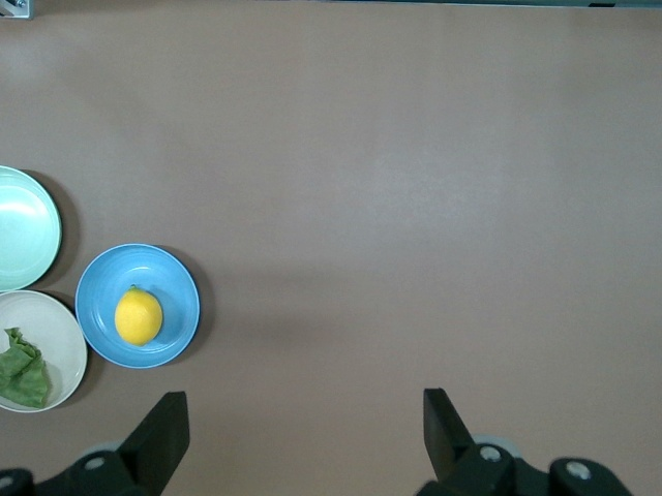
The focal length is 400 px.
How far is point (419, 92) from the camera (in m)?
0.615
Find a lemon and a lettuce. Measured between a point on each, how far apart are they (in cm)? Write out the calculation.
Lemon: pixel (138, 316), depth ≈ 58.8 cm
Lettuce: pixel (22, 372), depth ≈ 64.1 cm
Offset across the image ≈ 23.7 cm
Depth offset = 64.1 − 58.8 = 5.3 cm
Straight-line distance = √(offset across the image² + depth offset²) = √(23.7² + 5.3²) = 24.3 cm
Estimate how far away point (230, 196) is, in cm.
63.6
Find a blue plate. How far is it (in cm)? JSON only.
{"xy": [175, 279], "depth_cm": 63.5}
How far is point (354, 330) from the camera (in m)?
0.638
